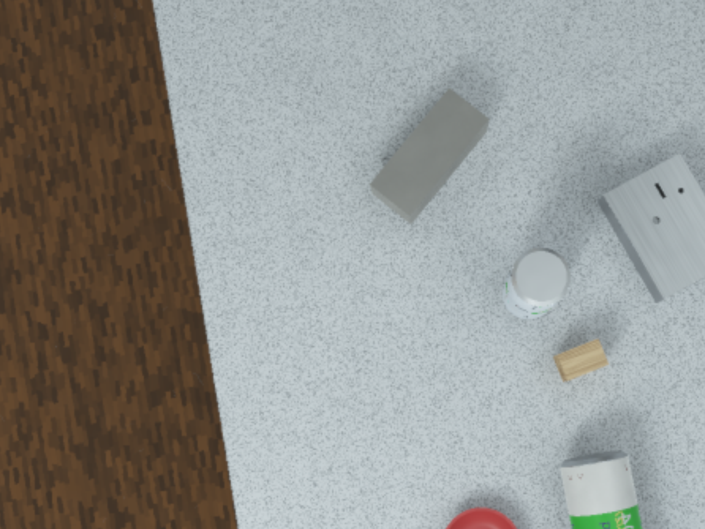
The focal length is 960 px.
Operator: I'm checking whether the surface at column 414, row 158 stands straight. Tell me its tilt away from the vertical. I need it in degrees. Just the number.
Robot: 90
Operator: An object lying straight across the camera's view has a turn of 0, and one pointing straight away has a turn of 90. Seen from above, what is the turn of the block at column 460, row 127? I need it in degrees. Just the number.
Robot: 51
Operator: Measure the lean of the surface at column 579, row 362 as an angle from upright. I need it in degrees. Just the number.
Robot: 90
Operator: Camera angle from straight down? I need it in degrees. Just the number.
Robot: 10
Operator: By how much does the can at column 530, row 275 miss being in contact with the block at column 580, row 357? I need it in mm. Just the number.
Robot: 42
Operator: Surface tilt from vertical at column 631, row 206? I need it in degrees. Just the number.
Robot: 90
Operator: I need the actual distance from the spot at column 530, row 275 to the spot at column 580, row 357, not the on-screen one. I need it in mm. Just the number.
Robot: 130
